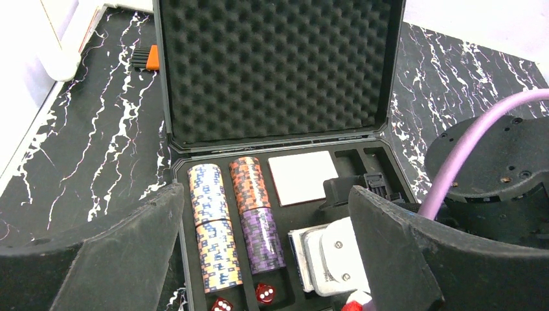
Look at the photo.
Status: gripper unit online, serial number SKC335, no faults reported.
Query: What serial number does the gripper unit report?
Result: The gripper unit reports serial number SKC335.
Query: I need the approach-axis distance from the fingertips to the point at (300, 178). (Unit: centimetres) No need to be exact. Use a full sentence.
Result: Looking down the gripper's axis, the fingertips are behind the point at (300, 178) by 13 cm.
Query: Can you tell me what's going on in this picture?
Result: An open black case with a bumpy foam-lined lid sits on a dark marble-patterned surface, holding rows of stacked round pieces and other items, with dark gripper fingers in the foreground.
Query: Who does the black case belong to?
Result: The photo can't tell me that.
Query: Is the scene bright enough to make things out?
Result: Yes, the scene is well lit and most things are easy to see.
